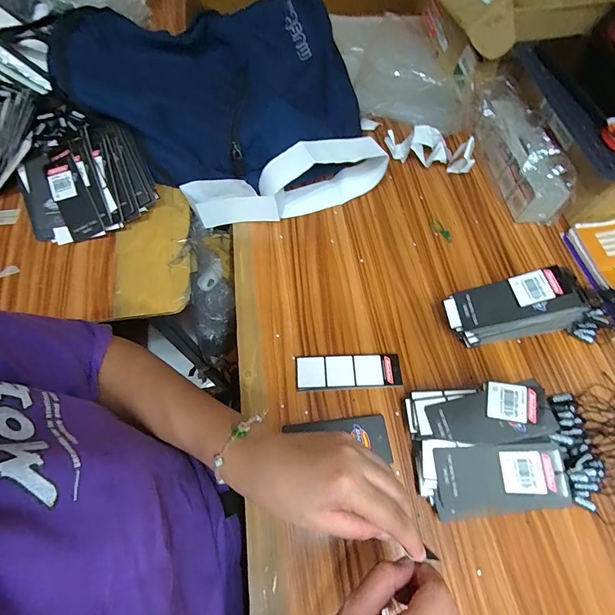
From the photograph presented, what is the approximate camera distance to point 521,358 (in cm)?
41.5

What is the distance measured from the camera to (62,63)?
0.469m

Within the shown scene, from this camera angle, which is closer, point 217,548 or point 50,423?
point 50,423

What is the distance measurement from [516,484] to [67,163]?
0.630 meters

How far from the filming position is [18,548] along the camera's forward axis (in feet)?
0.561

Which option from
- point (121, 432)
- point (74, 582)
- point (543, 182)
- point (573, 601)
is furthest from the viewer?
point (543, 182)

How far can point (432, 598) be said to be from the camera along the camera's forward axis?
206mm

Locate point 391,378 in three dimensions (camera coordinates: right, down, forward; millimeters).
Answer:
(95, 80, 394)

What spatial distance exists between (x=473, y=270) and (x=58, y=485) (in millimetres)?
481

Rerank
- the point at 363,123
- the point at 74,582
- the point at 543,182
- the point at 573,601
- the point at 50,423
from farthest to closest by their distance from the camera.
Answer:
the point at 363,123 > the point at 543,182 > the point at 573,601 > the point at 50,423 > the point at 74,582

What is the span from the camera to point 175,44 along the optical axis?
567 millimetres

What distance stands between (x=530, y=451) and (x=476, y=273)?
0.234 m

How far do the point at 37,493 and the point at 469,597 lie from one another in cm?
35.7

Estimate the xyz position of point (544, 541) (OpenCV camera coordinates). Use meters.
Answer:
(0.230, 0.227, 0.336)

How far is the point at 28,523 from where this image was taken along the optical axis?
178 mm

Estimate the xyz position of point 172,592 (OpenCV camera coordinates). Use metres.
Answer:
(-0.095, 0.200, 0.243)

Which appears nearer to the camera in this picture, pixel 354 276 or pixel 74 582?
pixel 74 582

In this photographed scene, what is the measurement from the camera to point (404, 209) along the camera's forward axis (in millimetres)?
513

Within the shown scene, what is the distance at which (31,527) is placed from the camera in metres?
0.179

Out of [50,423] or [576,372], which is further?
[576,372]

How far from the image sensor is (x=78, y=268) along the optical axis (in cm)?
45.8

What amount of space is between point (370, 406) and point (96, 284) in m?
0.371

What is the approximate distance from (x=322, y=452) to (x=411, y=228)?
14.23 inches
